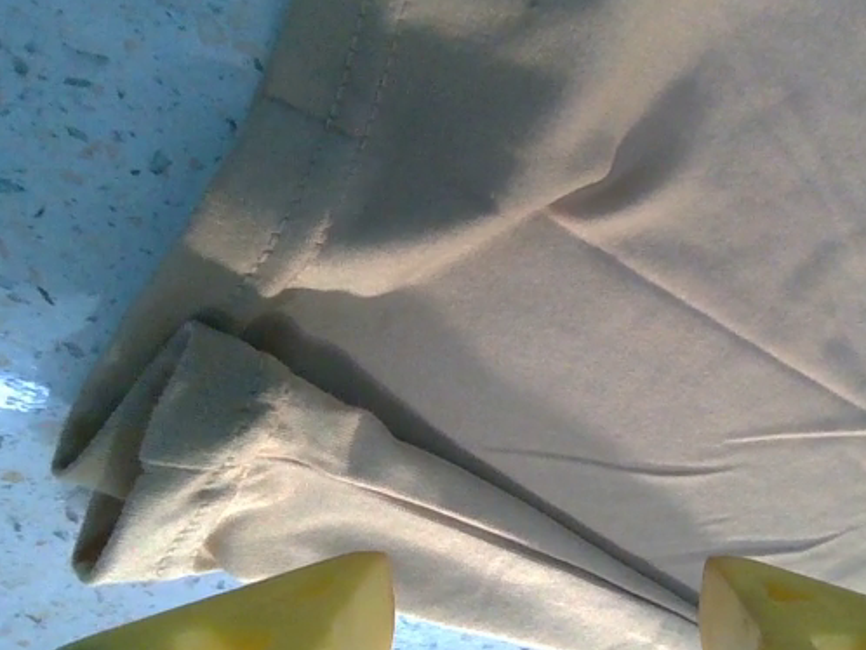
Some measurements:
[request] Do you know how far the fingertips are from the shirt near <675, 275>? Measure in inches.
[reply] It measures 3.3 in.
